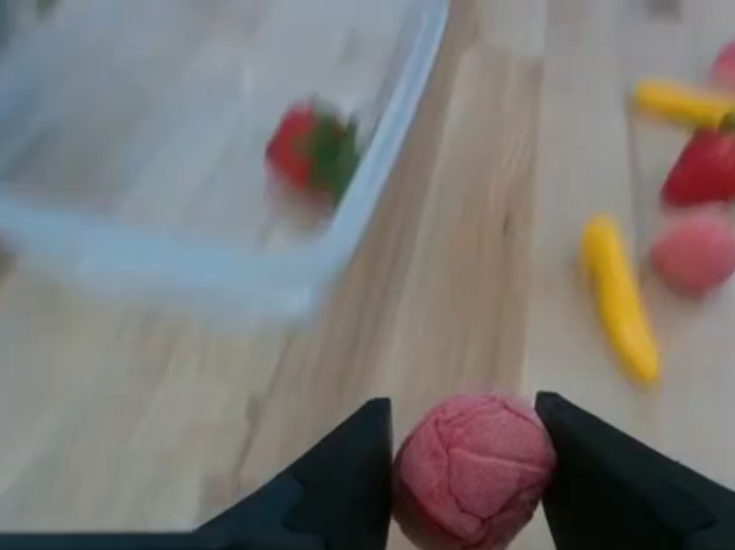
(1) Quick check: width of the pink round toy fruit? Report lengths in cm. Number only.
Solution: 2.9
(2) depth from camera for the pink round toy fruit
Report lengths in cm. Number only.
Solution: 8.4
